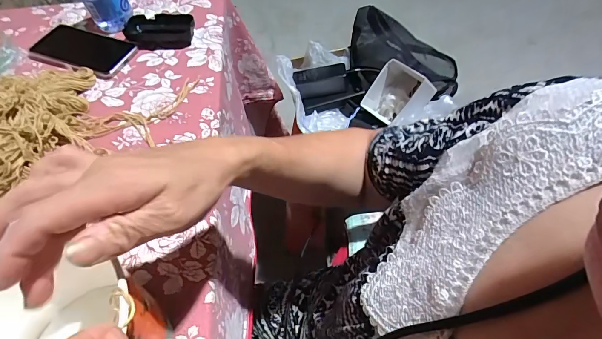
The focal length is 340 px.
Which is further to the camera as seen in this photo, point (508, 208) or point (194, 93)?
point (194, 93)

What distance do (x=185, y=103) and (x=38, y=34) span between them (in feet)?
1.144

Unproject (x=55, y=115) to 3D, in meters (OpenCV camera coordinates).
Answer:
(-0.321, -0.071, 0.445)

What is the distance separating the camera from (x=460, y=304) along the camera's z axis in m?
0.211

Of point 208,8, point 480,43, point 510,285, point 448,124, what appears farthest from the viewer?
point 480,43

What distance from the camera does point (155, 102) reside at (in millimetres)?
491

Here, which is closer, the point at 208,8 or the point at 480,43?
the point at 208,8

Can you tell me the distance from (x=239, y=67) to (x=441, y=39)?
127.4cm

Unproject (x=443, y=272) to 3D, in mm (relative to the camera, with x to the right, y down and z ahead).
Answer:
(94, 68, 225)

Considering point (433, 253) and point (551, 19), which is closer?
point (433, 253)

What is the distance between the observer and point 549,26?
5.658 feet

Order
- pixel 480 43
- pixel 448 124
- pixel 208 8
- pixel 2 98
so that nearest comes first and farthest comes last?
pixel 448 124
pixel 2 98
pixel 208 8
pixel 480 43

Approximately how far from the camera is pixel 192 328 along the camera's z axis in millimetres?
326

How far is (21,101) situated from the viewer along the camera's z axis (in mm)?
437

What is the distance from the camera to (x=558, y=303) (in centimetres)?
16.7

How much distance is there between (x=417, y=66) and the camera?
2.670 feet

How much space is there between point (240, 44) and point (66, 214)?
2.014 feet

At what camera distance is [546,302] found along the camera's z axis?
17.1cm

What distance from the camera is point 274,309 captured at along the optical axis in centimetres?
55.9

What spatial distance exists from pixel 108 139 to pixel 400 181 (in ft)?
1.254

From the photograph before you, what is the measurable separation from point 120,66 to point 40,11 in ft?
0.862

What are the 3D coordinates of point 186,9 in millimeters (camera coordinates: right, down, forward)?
(-210, -294, 623)

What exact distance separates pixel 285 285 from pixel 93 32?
55.5 centimetres
